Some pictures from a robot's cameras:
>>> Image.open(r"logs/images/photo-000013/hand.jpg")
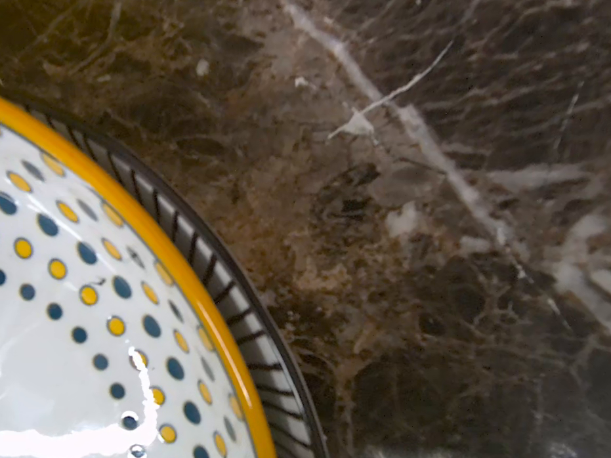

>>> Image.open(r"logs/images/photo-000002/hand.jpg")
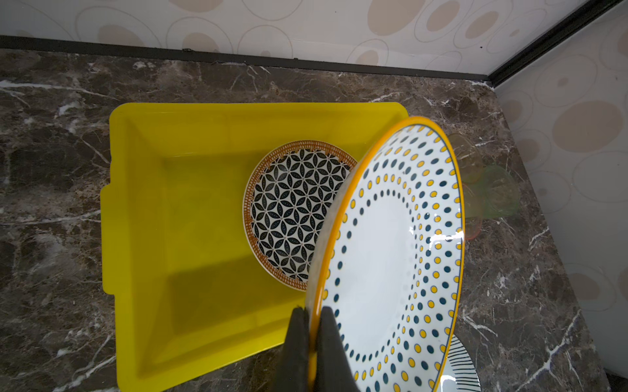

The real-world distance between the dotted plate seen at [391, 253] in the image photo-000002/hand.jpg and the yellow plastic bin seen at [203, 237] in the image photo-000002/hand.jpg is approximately 24 centimeters.
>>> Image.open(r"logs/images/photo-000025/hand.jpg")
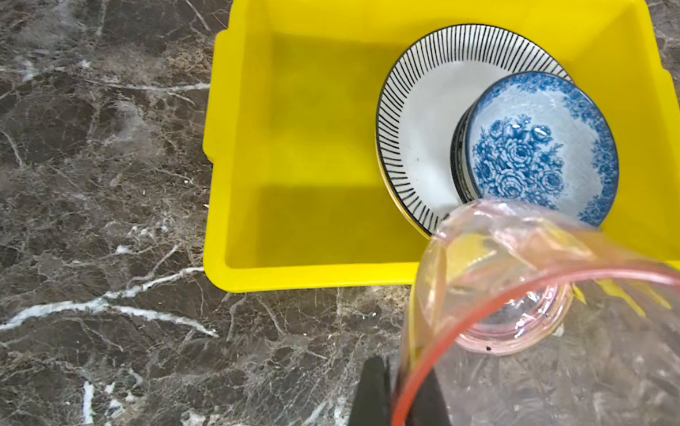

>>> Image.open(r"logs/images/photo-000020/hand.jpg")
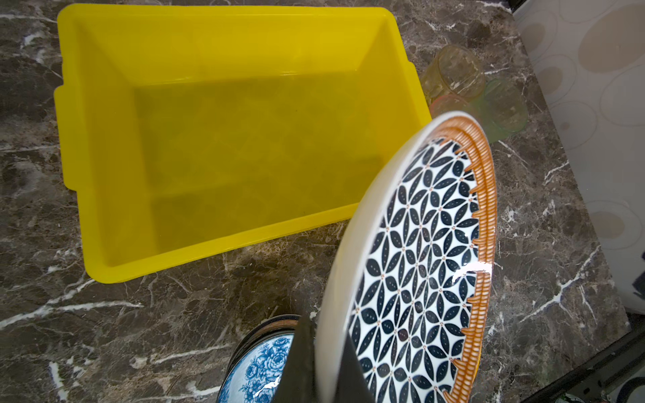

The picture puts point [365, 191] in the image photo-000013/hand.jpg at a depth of 12 centimeters.
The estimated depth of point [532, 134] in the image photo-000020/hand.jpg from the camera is 47 centimeters.
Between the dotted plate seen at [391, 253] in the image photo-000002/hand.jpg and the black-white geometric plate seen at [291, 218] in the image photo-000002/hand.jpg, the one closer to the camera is the dotted plate.
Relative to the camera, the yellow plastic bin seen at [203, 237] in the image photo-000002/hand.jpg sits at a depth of 29 centimeters.
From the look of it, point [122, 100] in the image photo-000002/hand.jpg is 31 centimeters from the camera.
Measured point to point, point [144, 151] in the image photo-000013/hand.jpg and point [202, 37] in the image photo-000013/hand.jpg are 3 centimeters apart.
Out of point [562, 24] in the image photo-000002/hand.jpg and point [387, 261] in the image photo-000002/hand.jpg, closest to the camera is point [387, 261] in the image photo-000002/hand.jpg.
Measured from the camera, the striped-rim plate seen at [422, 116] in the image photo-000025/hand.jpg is 34 centimeters away.
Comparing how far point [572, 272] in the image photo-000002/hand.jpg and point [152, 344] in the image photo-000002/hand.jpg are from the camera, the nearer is point [152, 344] in the image photo-000002/hand.jpg.
